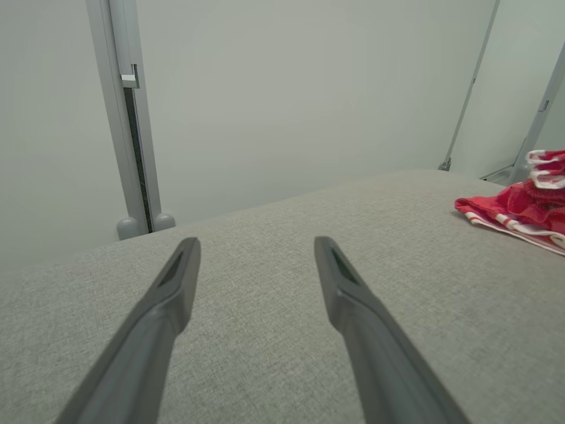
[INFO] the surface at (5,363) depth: 13.4 centimeters
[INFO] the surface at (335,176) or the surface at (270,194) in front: The surface at (270,194)
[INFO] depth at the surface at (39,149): 42.1 centimeters
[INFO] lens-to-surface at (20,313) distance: 16.9 centimeters
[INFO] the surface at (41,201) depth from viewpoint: 44.7 centimeters
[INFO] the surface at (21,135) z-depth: 40.1 centimeters
